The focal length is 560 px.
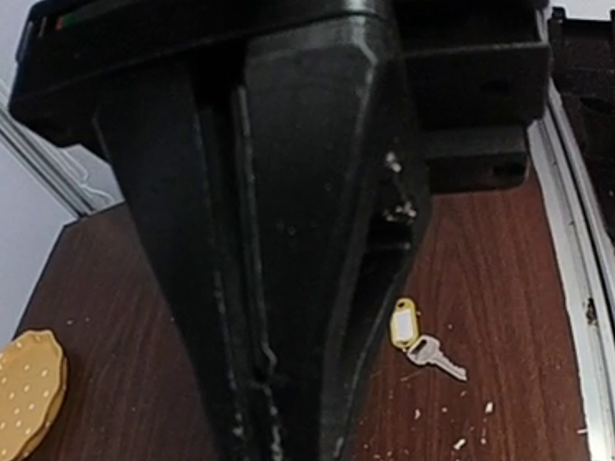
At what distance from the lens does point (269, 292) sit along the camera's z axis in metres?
0.076

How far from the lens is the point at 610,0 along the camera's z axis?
331mm

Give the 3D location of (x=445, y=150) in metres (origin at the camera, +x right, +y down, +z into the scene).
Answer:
(0.029, -0.017, 0.115)

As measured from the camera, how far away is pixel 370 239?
112 mm

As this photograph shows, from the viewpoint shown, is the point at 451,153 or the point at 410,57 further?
the point at 451,153

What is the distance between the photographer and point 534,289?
1.338 ft

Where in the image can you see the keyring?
(405,325)

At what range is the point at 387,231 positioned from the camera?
11.0cm

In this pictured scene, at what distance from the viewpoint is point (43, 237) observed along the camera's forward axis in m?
0.824

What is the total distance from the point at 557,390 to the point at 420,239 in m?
0.291

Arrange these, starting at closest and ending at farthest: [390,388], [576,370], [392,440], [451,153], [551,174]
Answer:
[451,153] < [576,370] < [392,440] < [390,388] < [551,174]

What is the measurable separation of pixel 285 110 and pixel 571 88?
382mm

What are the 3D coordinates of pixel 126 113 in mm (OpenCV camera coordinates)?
(-28, -19, 82)

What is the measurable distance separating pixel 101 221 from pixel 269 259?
2.595ft

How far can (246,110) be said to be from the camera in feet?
0.247

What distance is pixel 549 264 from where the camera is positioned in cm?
41.6

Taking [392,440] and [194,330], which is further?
[392,440]
